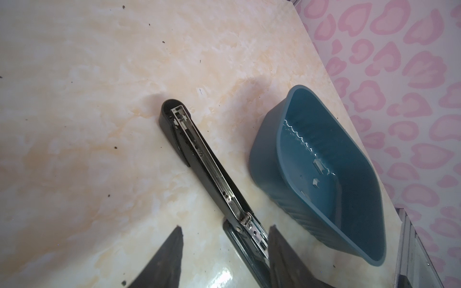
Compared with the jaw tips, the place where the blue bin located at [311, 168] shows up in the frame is higher.
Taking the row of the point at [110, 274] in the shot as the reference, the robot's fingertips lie above it.
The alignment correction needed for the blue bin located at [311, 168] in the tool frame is 16.2 centimetres to the right and 8.3 centimetres down.
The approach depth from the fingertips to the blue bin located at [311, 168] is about 18.1 centimetres.
